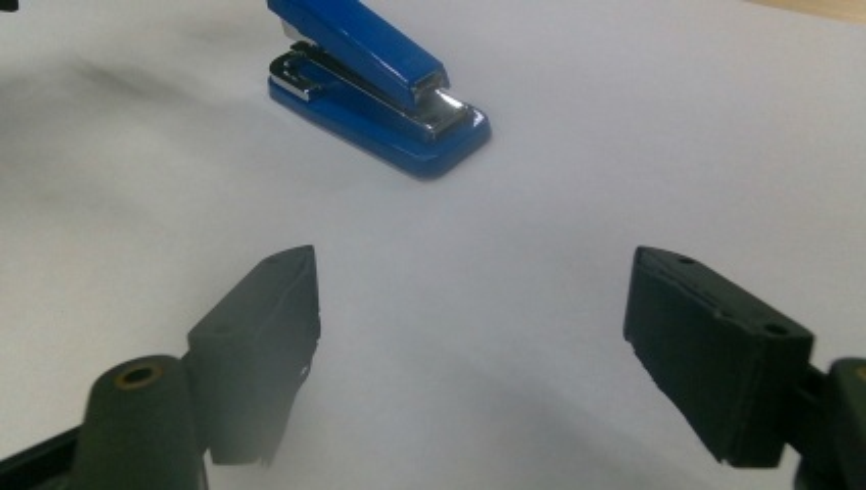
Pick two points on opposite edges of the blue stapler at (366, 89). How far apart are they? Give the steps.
Real size ≈ 5.7 cm
Opposite edges: (340, 136), (399, 32)
Size in the image = √((399 - 340)² + (136 - 32)²) = 120 px
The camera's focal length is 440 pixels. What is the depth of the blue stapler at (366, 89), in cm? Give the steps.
Distance from the camera = focal length × real size / size in the image = 440 × 5.7 / 120 = 20.9 cm
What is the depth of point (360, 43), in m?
0.198
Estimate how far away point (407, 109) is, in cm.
20.3
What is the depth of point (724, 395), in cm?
7.0
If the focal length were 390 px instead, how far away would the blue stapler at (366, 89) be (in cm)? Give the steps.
Distance from the camera = focal length × real size / size in the image = 390 × 5.7 / 120 = 18.5 cm
